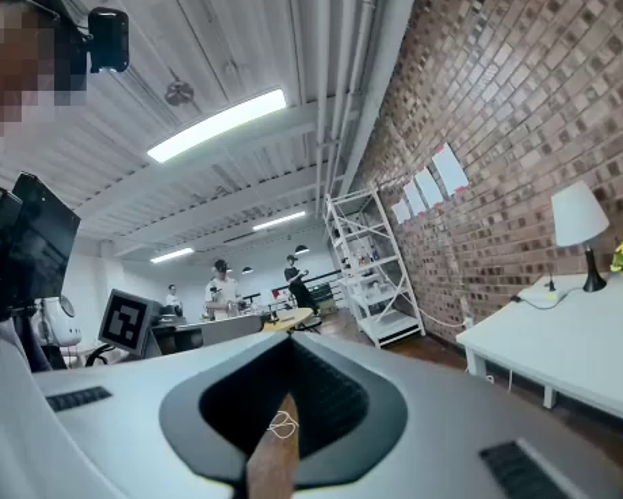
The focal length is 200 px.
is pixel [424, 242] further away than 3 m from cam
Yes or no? No
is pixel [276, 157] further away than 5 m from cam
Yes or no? No
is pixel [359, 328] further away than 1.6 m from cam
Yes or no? Yes
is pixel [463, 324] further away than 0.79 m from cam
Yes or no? Yes
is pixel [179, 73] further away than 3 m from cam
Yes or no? No
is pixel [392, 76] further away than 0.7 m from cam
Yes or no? Yes
